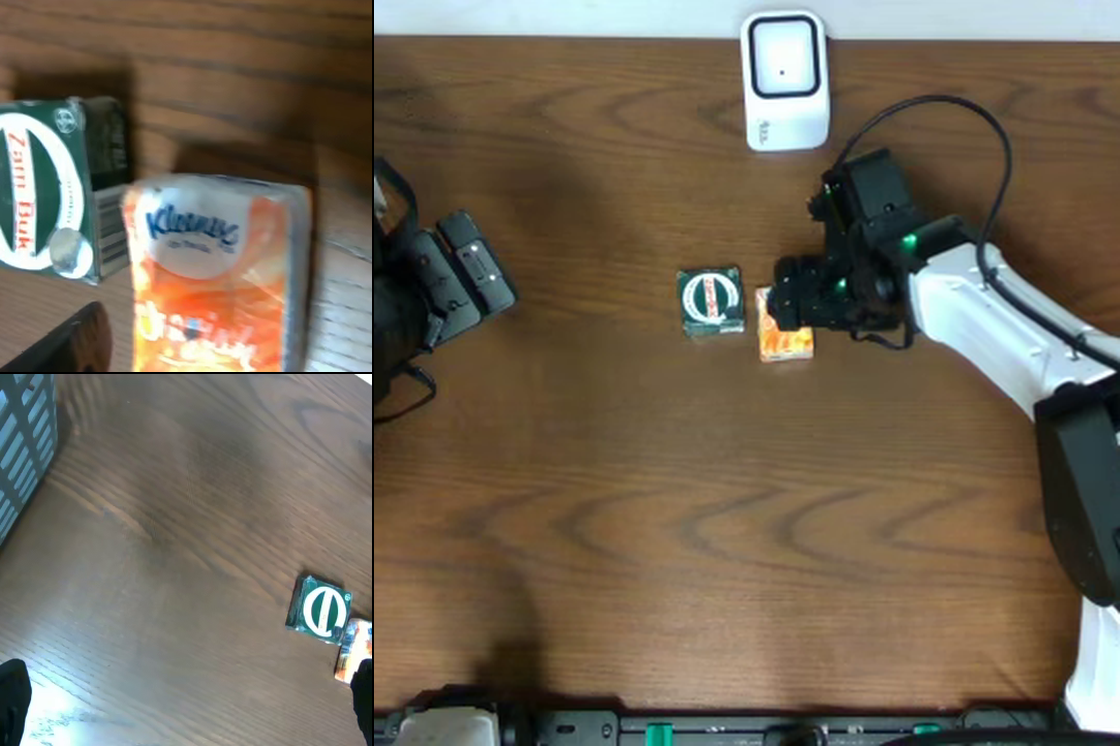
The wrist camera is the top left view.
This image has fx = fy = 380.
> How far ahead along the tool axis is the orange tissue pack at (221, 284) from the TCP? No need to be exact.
1 centimeter.
